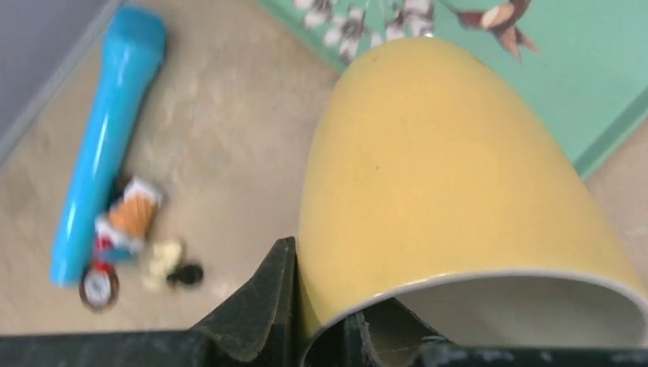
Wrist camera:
> Camera distance of point column 325, row 215, in inches? Just the number.
4.3
> Could you estimate how far point column 295, row 293 is from the camera, in inches? Just the number.
4.2
> What distance is there between point column 171, row 15 and point column 242, row 215, in inches? Just the number.
7.5
> Which lies at the greater depth: point column 242, row 215 or point column 70, row 43?
point column 70, row 43
> Depth reading at point column 573, row 188, in inches? Just the number.
4.1
